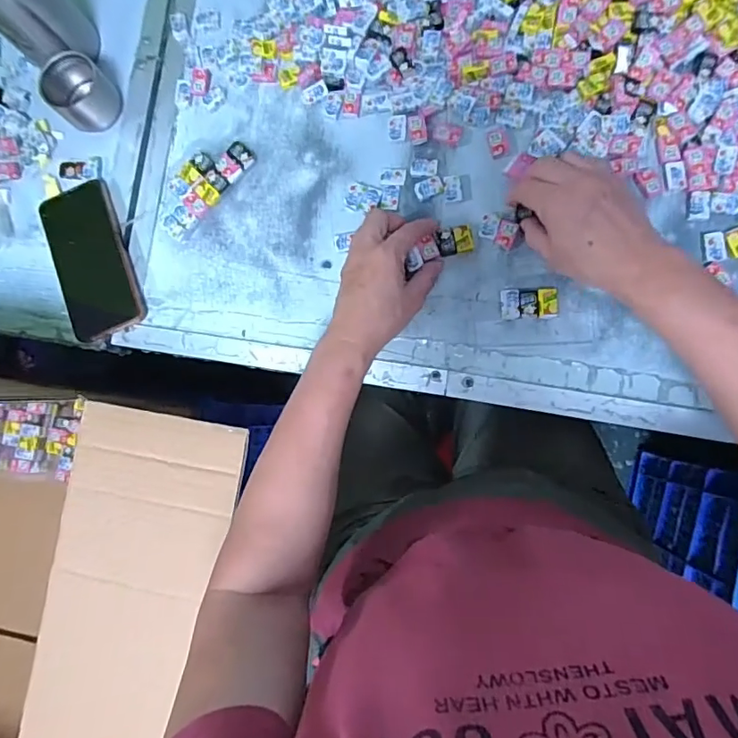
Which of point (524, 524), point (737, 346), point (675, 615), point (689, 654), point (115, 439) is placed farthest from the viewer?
point (115, 439)

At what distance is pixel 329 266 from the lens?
52.6cm

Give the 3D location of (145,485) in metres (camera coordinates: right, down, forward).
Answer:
(-0.214, 0.111, 0.488)

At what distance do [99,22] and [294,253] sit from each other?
351mm

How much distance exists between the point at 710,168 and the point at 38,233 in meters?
0.68

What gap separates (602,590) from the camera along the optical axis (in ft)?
0.95

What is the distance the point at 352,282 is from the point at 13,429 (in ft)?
1.92

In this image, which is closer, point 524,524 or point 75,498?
point 524,524

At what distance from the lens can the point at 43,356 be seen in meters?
1.20

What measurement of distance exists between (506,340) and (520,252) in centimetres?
8.7

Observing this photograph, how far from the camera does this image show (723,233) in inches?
18.39

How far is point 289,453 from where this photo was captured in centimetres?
40.4

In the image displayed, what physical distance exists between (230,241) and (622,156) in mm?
395

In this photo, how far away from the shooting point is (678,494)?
2.922 ft

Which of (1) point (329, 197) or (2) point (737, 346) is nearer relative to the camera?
(2) point (737, 346)

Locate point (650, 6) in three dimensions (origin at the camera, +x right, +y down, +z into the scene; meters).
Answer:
(0.264, -0.339, 0.479)

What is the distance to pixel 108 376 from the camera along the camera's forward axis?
1.28 m

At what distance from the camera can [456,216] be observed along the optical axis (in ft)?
1.67

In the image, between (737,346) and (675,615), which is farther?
(737,346)

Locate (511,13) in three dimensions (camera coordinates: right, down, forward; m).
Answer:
(0.138, -0.343, 0.493)

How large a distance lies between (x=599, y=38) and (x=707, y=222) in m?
0.20

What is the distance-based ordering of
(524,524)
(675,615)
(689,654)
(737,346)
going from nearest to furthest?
1. (689,654)
2. (675,615)
3. (737,346)
4. (524,524)

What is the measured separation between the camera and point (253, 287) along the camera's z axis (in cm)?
53.5
